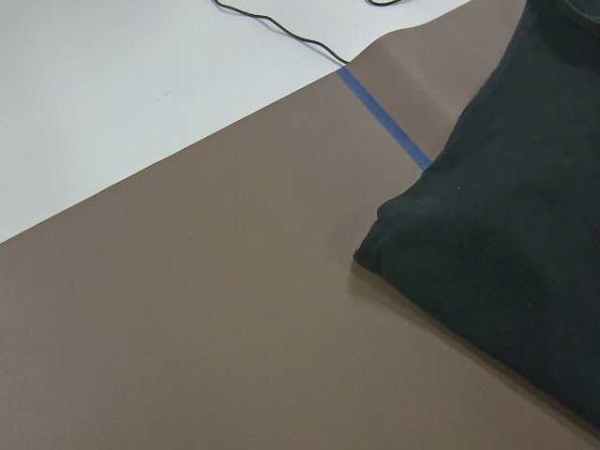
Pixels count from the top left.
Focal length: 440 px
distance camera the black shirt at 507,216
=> About 300 millimeters
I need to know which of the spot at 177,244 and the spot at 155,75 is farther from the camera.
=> The spot at 155,75
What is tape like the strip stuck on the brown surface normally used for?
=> Sticking or marking things
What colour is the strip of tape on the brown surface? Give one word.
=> Blue
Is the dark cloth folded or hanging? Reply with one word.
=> Folded
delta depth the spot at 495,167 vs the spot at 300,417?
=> About 54 millimeters
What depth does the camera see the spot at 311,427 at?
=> About 269 millimeters
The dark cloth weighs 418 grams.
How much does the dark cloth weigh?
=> The dark cloth weighs 418 grams.
